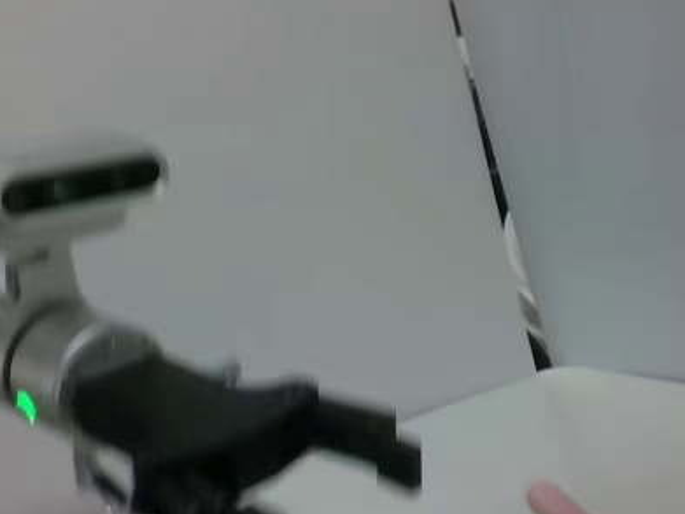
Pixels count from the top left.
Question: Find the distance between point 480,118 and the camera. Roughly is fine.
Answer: 99 centimeters

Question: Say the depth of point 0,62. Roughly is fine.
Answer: 86 centimeters

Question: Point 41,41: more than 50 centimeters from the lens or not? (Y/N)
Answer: Y

